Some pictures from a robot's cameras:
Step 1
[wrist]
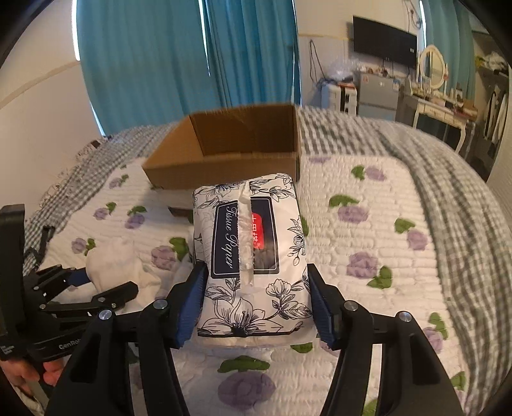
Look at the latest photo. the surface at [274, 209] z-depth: 0.12 meters.
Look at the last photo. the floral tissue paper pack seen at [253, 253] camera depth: 0.10 meters.
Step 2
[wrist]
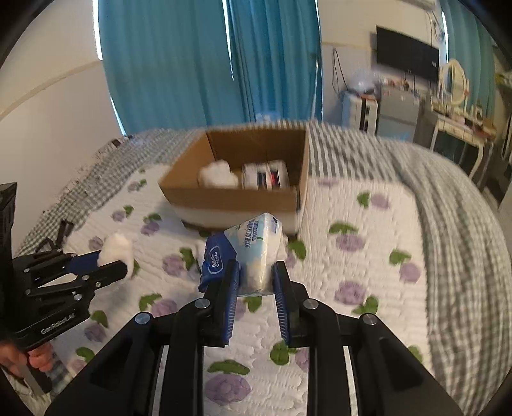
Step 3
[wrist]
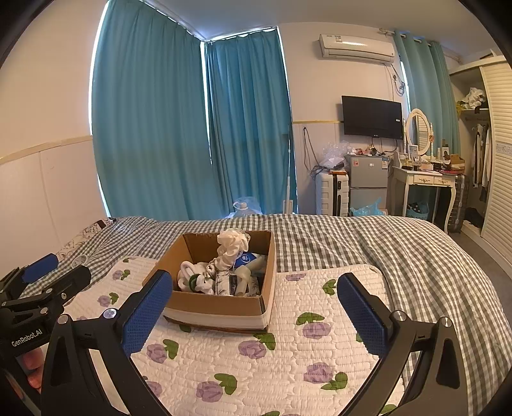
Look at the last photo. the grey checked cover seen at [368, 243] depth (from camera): 0.49 meters.
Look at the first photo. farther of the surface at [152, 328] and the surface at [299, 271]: The surface at [299, 271].
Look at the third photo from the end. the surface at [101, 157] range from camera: 0.57 meters.
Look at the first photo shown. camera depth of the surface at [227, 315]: 0.09 meters.
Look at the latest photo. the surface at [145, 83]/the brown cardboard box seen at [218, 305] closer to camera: The brown cardboard box seen at [218, 305].
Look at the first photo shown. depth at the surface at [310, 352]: 0.15 meters.
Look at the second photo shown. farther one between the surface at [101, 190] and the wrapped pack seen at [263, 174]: The surface at [101, 190].
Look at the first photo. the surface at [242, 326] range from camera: 0.08 meters.
